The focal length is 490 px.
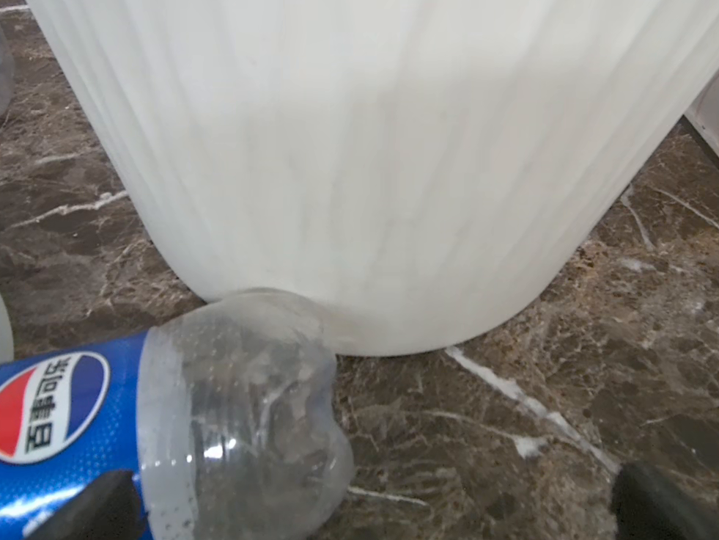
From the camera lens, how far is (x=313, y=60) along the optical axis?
8.6 centimetres

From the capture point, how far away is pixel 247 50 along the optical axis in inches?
3.40

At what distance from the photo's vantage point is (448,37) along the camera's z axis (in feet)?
0.263

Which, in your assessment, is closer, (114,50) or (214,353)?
(114,50)

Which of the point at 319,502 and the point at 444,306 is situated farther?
the point at 444,306

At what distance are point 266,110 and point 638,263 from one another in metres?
0.194

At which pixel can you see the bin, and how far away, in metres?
(359, 40), 0.081 metres

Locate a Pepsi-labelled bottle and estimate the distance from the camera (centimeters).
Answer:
(243, 422), 12.0 centimeters

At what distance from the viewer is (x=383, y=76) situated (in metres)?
0.087

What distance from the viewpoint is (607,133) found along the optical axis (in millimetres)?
103

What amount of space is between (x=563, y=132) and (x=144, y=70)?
0.283ft

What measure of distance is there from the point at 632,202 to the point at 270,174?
206 mm

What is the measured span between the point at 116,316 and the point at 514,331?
15.5 centimetres

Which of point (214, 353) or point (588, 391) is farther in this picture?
point (588, 391)

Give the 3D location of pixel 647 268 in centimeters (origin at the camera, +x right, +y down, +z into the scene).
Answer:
(13.2, -0.1, 22.1)

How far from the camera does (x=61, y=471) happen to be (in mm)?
112

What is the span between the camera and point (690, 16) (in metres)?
0.082

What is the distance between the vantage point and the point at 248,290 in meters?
0.158

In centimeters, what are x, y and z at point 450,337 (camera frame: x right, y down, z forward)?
(3.4, 2.3, 18.6)
